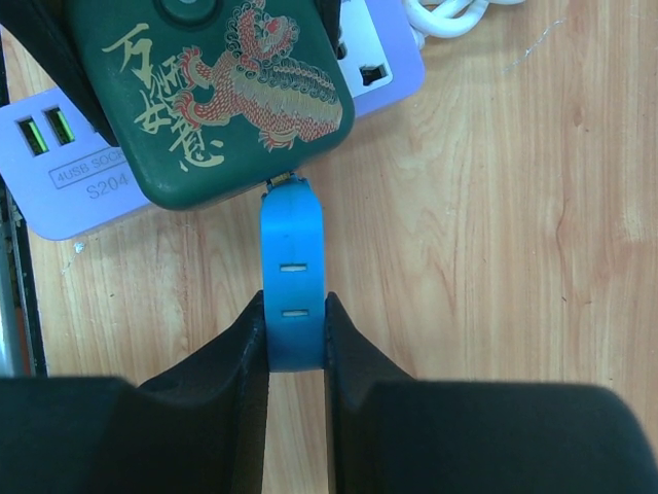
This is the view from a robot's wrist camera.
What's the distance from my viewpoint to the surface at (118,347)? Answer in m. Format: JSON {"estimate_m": 0.189}
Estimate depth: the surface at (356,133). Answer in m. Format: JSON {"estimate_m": 0.203}
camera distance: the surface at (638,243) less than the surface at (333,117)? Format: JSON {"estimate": false}
